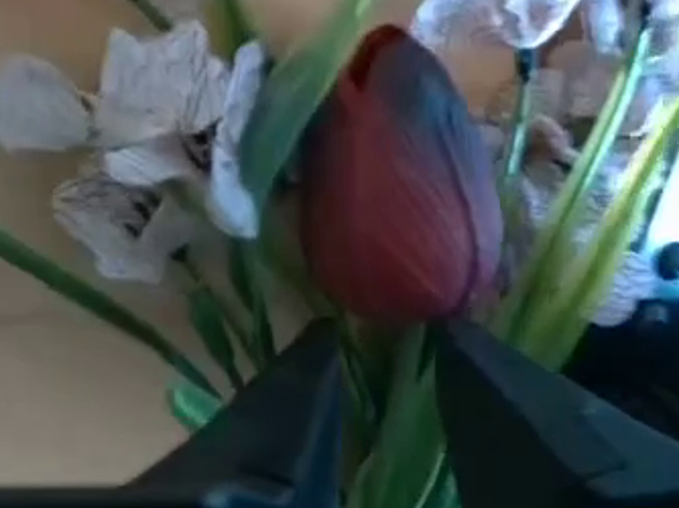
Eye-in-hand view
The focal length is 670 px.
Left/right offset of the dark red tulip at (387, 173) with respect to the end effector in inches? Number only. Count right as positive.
-0.1
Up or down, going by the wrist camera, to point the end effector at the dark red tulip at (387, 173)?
up
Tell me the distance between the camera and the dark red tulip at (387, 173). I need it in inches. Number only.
3.9
